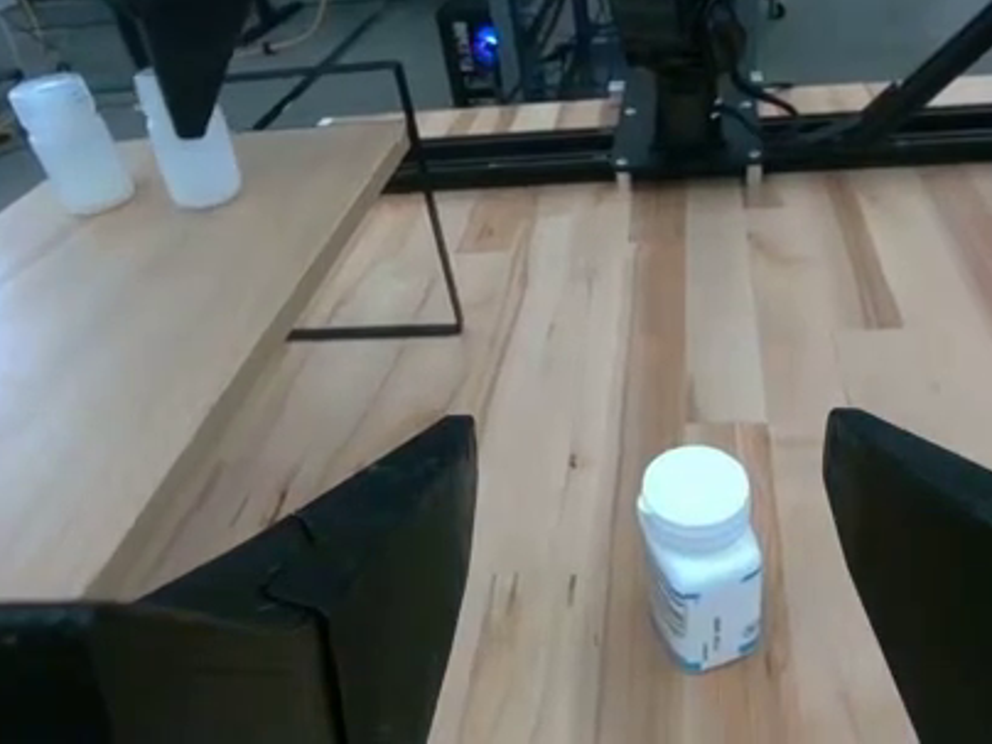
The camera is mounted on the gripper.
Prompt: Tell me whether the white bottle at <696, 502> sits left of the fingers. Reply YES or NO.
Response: NO

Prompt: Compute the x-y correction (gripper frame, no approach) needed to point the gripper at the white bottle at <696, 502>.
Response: right: 0.033 meters, down: 0.107 meters

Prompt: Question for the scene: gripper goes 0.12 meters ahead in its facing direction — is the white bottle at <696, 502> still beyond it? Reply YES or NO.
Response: YES

